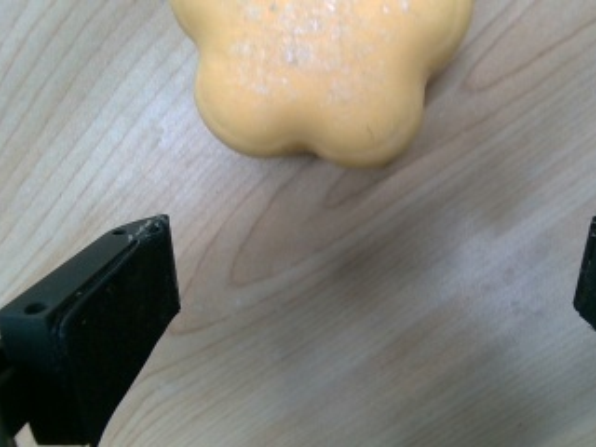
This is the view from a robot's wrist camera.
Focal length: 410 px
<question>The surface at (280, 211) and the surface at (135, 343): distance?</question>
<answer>58 millimetres.</answer>
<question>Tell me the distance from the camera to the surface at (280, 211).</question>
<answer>123 millimetres.</answer>
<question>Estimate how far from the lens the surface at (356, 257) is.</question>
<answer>122 millimetres.</answer>
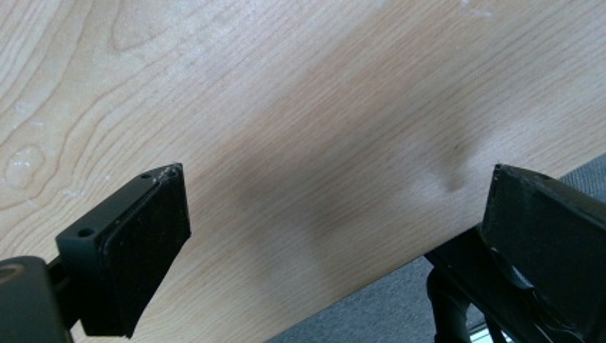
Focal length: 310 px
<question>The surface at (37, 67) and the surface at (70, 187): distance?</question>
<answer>48 millimetres.</answer>
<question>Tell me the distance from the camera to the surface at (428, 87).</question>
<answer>99 millimetres.</answer>
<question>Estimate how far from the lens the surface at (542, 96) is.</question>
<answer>96 millimetres.</answer>
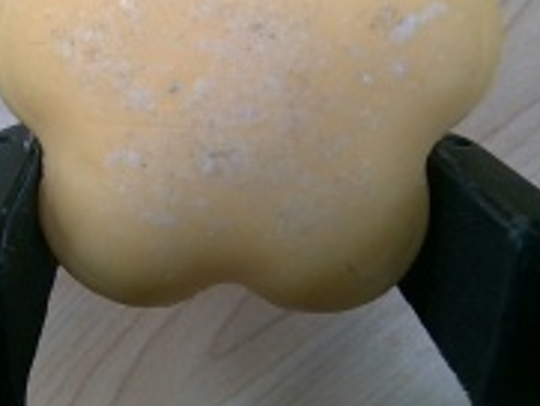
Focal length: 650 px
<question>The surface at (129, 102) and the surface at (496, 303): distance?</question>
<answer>43 millimetres.</answer>
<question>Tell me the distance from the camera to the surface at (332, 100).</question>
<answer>67 millimetres.</answer>
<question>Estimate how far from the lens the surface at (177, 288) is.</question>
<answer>72 millimetres.</answer>
